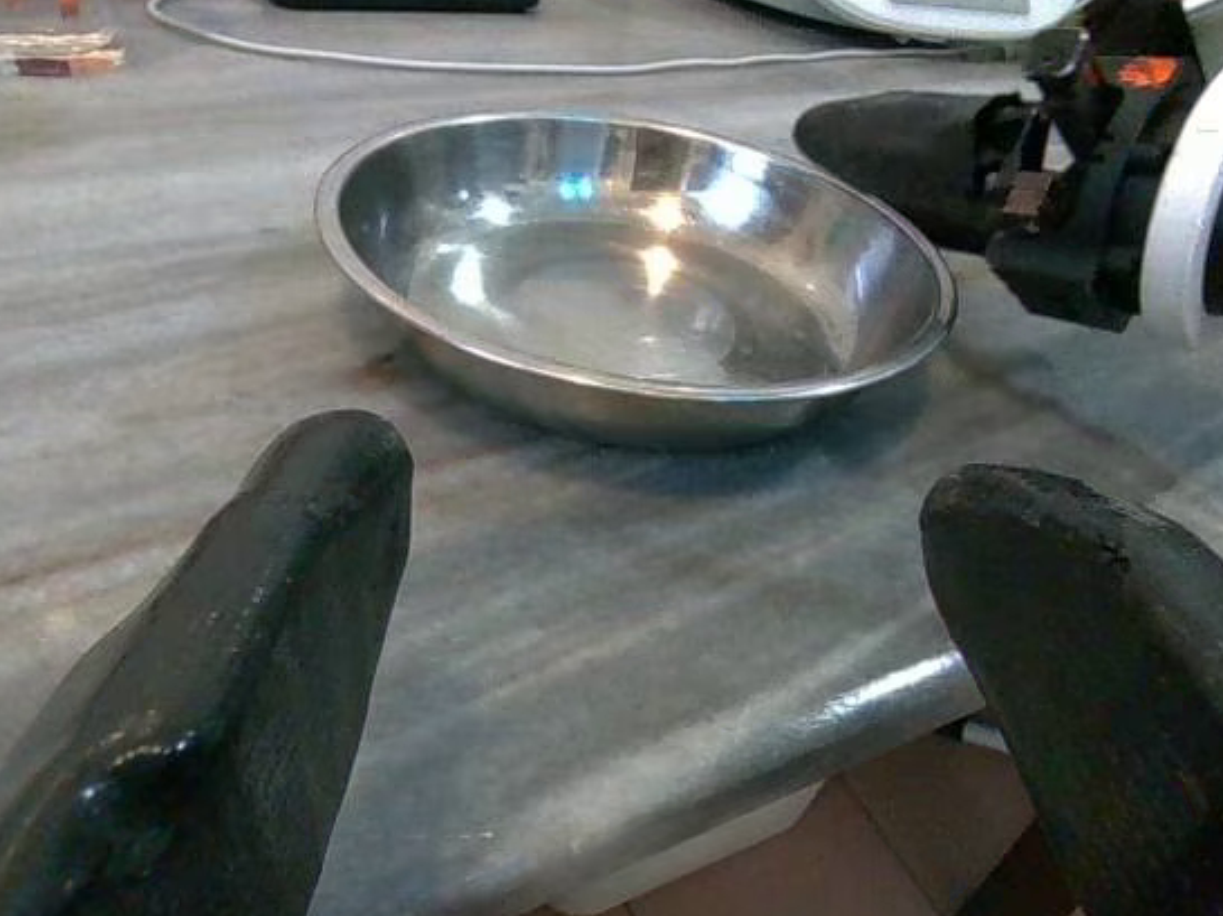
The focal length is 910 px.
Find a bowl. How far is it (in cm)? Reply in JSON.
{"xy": [632, 283], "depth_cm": 24.7}
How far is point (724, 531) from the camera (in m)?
0.172
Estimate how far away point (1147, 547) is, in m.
0.073
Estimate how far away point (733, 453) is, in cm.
19.2
